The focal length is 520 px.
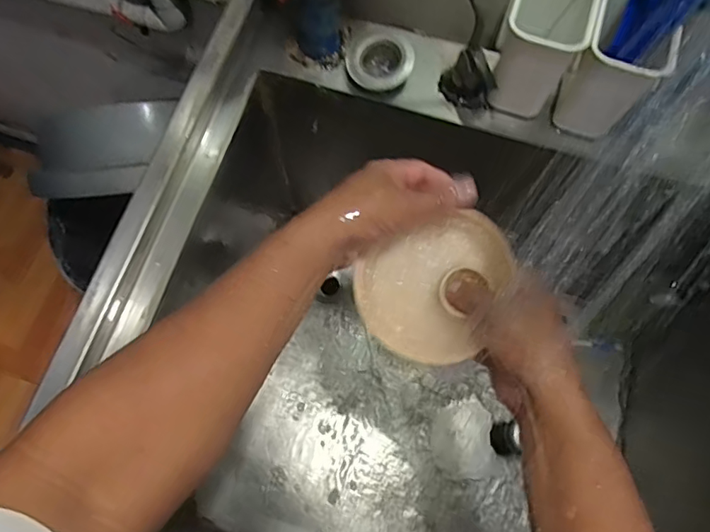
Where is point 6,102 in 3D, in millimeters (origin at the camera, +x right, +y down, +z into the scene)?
(-940, -441, 1399)

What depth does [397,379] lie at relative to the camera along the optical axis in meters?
0.860

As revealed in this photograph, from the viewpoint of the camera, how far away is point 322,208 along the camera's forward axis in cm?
37.7

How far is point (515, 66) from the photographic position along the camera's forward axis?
1.640 feet

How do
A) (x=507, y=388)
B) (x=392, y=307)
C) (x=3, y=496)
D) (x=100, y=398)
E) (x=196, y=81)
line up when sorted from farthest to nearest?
(x=196, y=81) > (x=392, y=307) > (x=507, y=388) > (x=100, y=398) > (x=3, y=496)

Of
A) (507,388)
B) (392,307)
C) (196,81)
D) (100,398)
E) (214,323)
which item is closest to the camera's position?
(100,398)

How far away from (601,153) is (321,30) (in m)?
0.319

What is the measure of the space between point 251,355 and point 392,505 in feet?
1.874

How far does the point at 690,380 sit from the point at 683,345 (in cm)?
5.7

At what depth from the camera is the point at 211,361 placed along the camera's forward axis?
0.315 meters

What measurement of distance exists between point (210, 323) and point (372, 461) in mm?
574

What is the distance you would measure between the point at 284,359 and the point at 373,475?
9.05 inches

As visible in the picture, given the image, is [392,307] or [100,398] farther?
[392,307]

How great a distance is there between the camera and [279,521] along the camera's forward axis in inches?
31.01

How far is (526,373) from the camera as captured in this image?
357 mm

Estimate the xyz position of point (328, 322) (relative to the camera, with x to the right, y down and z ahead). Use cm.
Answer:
(-4.5, 9.6, 88.7)

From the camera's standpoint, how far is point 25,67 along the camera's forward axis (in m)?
1.296

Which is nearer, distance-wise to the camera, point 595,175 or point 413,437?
point 595,175

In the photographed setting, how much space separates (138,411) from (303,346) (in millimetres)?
579

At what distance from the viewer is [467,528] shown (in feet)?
2.593

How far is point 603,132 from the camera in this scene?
1.735ft

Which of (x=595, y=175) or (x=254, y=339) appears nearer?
(x=254, y=339)

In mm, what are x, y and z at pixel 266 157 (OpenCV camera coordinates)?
(-115, -140, 672)
